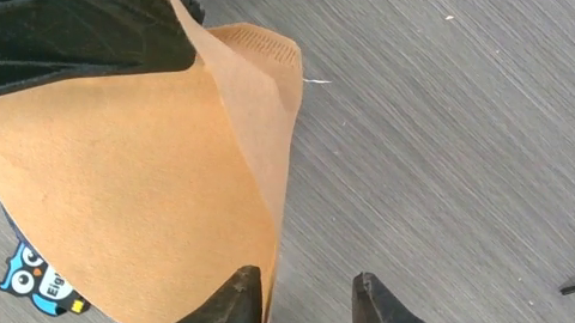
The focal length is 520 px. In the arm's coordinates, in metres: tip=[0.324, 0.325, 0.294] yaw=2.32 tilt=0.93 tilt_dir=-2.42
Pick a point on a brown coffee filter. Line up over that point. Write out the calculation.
Brown coffee filter: pixel (133, 163)
Spot straight below the gripper: (298, 258)
Gap right in the image ≈ -0.049 m
Gap up in the image ≈ 0.034 m
Image right, in the arm's axes = (cos(yaw), sin(yaw)) = (cos(2.32), sin(2.32)) = (-0.681, 0.732)
Image up, in the arm's axes = (-sin(yaw), cos(yaw)) = (-0.732, -0.681)
Move = gap right × image right + gap up × image up = -0.049 × (-0.681, 0.732) + 0.034 × (-0.732, -0.681) = (0.008, -0.059) m
Goal = tip + move = (0.324, 0.325) + (0.008, -0.059) = (0.332, 0.266) m
Length of the move = √(0.008² + (-0.059)²) = 0.060 m
Lined up to begin with (within 0.02 m)? 0.060 ≥ 0.02, so no
